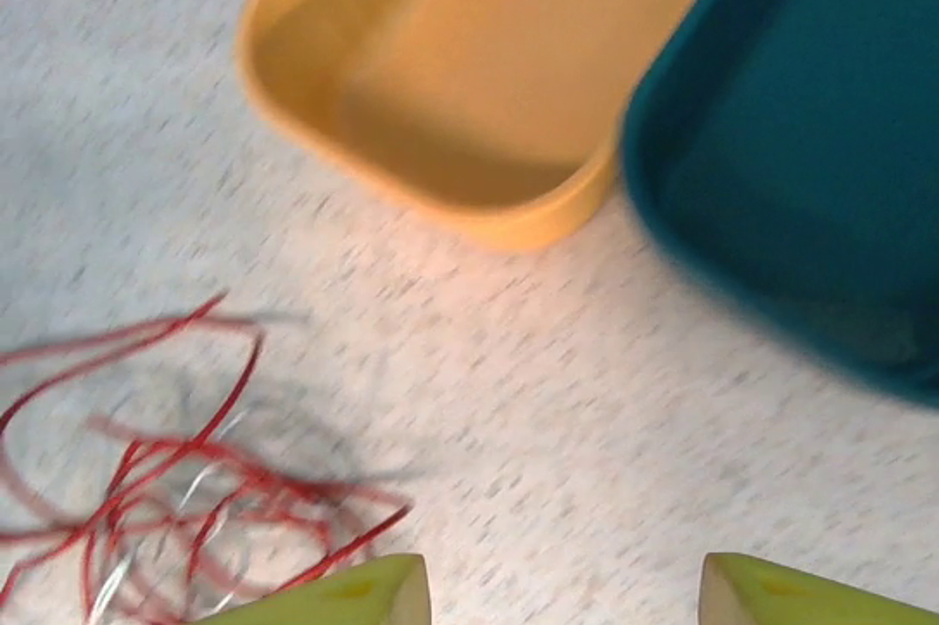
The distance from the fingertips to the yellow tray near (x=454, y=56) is 285 mm.
